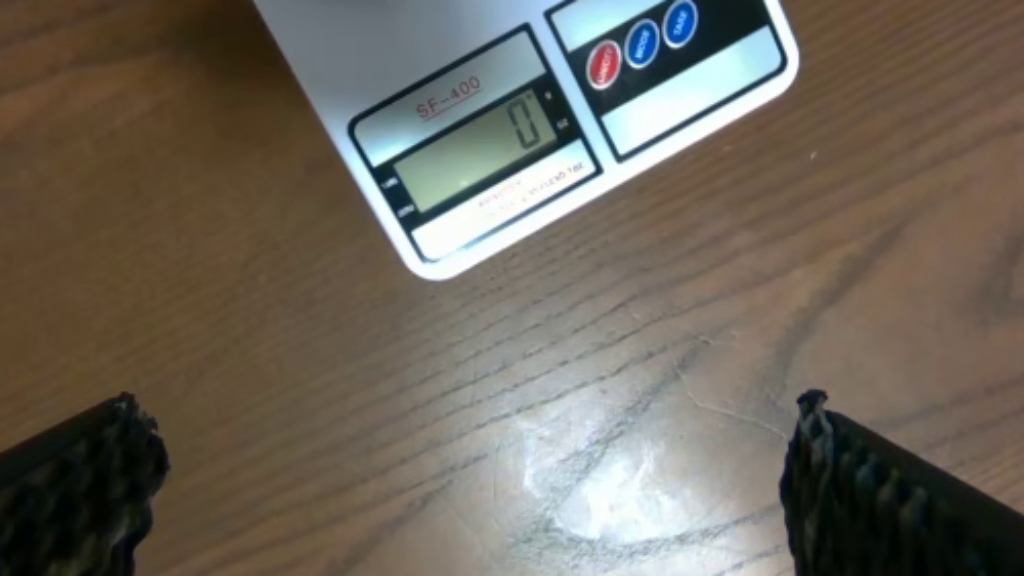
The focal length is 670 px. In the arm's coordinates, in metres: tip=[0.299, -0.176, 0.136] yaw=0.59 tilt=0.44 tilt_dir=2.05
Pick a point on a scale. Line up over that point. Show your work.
Scale: pixel (529, 27)
Where the gripper would land: (455, 296)
Gap right in the picture ≈ 0.023 m
Gap up in the picture ≈ 0.090 m
Picture right, in the arm's axes = (cos(yaw), sin(yaw)) = (cos(0.59), sin(0.59)) = (0.831, 0.556)
Picture up, in the arm's axes = (-sin(yaw), cos(yaw)) = (-0.556, 0.831)
Move = gap right × picture right + gap up × picture up = 0.023 × (0.831, 0.556) + 0.090 × (-0.556, 0.831) = (-0.031, 0.088) m
New position = tip + move = (0.299, -0.176) + (-0.031, 0.088) = (0.268, -0.088) m
Distance to move = √((-0.031)² + 0.088²) = 0.093 m
Lined up before moving (within 0.02 m)? 0.093 ≥ 0.02, so no
